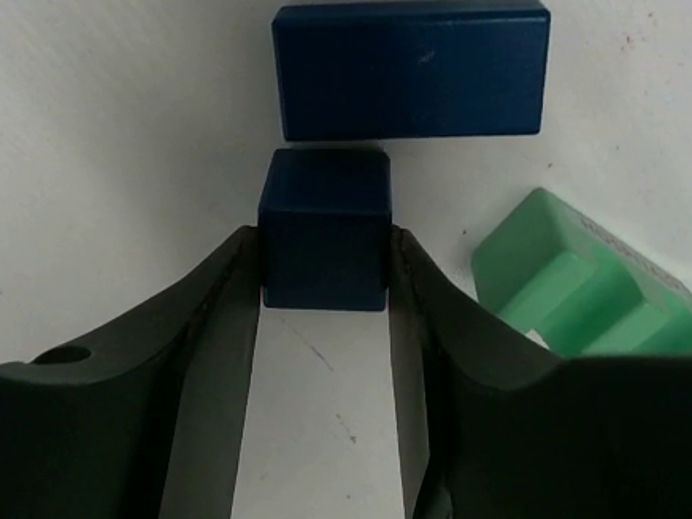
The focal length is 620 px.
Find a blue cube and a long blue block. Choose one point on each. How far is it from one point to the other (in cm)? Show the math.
Blue cube: pixel (326, 202), depth ≈ 14.0 cm
Long blue block: pixel (442, 67), depth ≈ 13.6 cm
Offset across the image ≈ 3.9 cm
Depth offset = 14.0 - 13.6 = 0.4 cm
Distance = √(offset across the image² + depth offset²) = √(3.9² + 0.4²) = 3.9 cm
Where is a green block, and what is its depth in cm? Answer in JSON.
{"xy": [554, 275], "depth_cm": 14.6}
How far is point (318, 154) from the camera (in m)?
0.158
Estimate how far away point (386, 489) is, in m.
0.232
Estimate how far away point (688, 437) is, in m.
0.031
